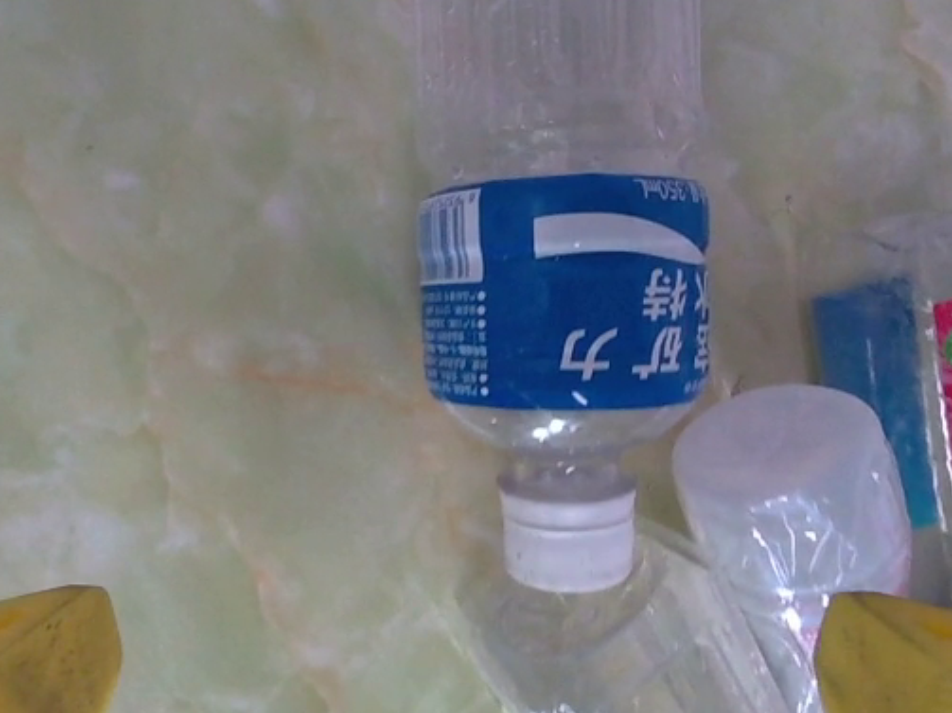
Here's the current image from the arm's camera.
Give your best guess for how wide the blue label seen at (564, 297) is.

Roughly 5.9 centimetres.

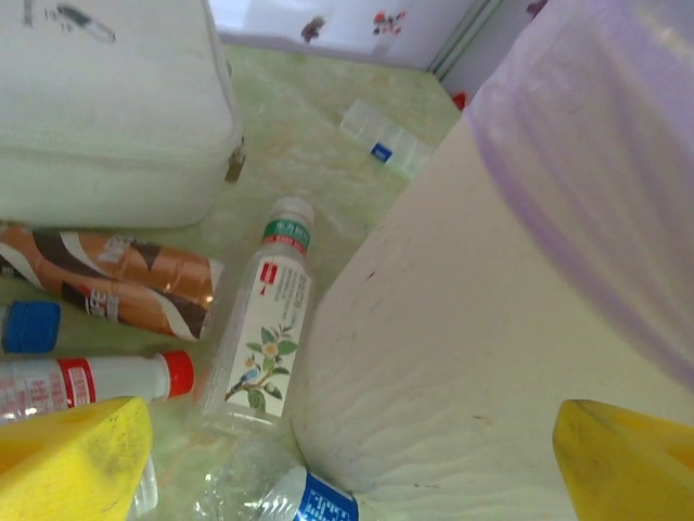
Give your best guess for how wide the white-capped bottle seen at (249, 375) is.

Roughly 5.2 centimetres.

